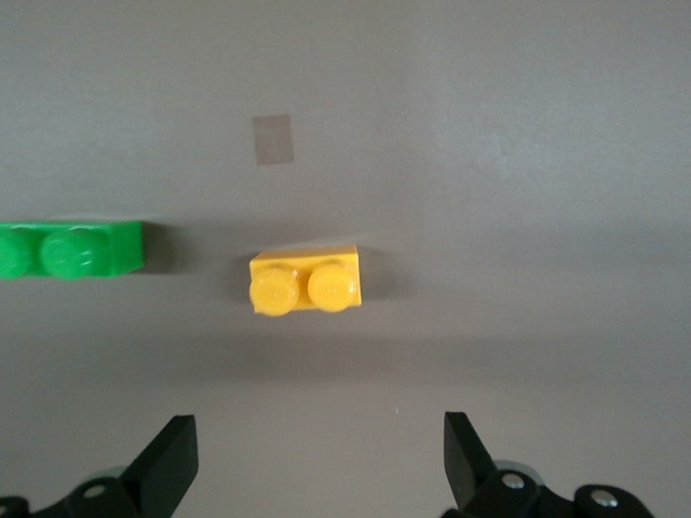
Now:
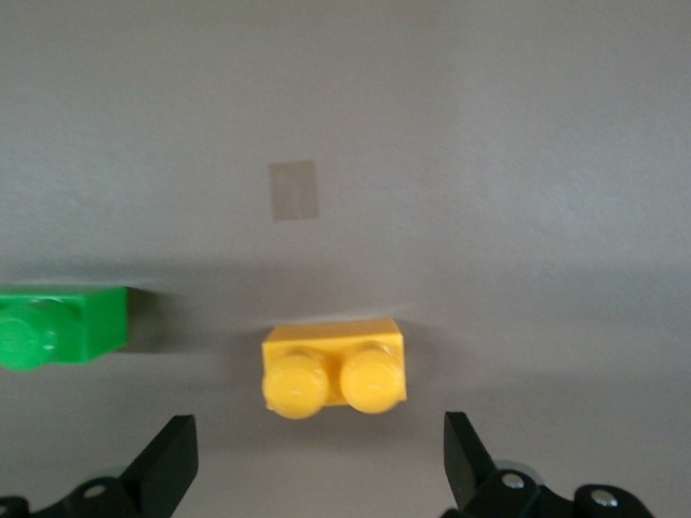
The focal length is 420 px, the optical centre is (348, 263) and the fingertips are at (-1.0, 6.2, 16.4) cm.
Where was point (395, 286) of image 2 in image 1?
[358, 219]
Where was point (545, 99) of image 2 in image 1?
[485, 59]
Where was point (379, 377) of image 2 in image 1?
[337, 284]
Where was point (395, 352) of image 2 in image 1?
[352, 267]
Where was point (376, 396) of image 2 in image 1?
[334, 298]
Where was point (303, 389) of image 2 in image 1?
[280, 292]
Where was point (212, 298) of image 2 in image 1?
[210, 229]
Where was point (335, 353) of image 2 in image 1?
[305, 268]
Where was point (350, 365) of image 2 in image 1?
[315, 276]
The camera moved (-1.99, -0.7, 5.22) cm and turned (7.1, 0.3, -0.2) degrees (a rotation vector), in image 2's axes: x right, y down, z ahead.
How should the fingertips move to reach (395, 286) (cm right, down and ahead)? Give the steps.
Match in image 1: (358, 219)
Lens distortion: small
Corrected for the turn = (358, 219) rotated by (-7.1, -0.3, 0.2) degrees = (356, 271)
Shift in x = 356 - 395 = -39 px
Pixels from centre = 356 - 348 = 8 px
Depth = (focal length * move right - pixels from centre * move ahead) / shift = (420 * (-1.99) - 8 * 5.22) / (-39) = (-835.8 - 41.76) / (-39) = -877.56 / (-39) = 22.5 cm
Right of the camera = (x - centre x) * depth / focal length = (395 - 348) * 22.5 / 420 = 2.5 cm
Down from the camera = (y - centre y) * depth / focal length = (286 - 263) * 22.5 / 420 = 1.2 cm
Offset = (right, down, depth) - fingertips = (2.5, 1.2, 22.5) - (-1.0, 6.2, 16.4) = (3.5, -5.0, 6.1) cm
Between the fingers? no
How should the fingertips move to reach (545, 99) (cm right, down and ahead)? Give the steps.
Match in image 1: (485, 59)
Lens distortion: small
Corrected for the turn = (485, 59) rotated by (-7.1, -0.3, 0.2) degrees = (476, 121)
Shift in x = 476 - 545 = -69 px
Pixels from centre = 476 - 348 = 128 px
Depth = (focal length * move right - pixels from centre * move ahead) / shift = (420 * (-1.99) - 128 * 5.22) / (-69) = (-835.8 - 668.16) / (-69) = -1503.96 / (-69) = 21.8 cm
Right of the camera: about 10.3 cm
Down from the camera: about -8.6 cm
Offset = (right, down, depth) - fingertips = (10.3, -8.6, 21.8) - (-1.0, 6.2, 16.4) = (11.3, -14.8, 5.4) cm
Between the fingers? no
